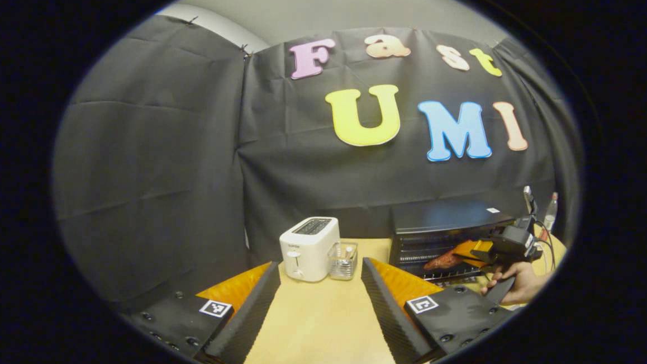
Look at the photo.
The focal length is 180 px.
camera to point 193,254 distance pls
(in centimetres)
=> 54.4
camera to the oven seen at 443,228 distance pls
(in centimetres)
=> 34.8
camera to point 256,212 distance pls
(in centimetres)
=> 91.8
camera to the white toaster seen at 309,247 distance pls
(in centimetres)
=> 46.7
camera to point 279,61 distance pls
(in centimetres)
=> 86.1
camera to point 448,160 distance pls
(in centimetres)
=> 66.5
